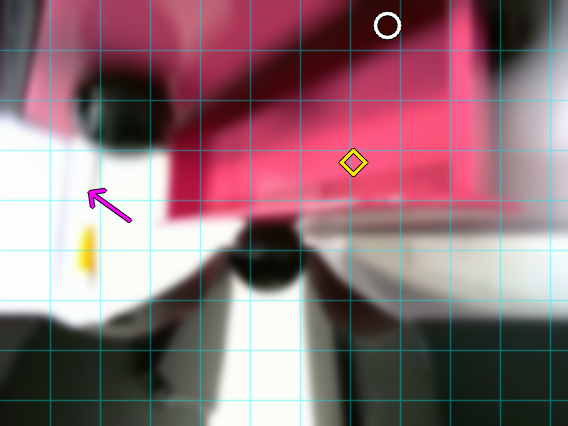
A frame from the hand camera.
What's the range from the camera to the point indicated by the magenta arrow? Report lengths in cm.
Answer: about 61.1 centimetres
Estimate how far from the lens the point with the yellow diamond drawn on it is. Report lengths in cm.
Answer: about 14.0 centimetres
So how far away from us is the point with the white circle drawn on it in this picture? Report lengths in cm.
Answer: about 12.4 centimetres
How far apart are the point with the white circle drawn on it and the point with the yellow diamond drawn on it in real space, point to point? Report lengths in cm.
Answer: about 5.1 centimetres
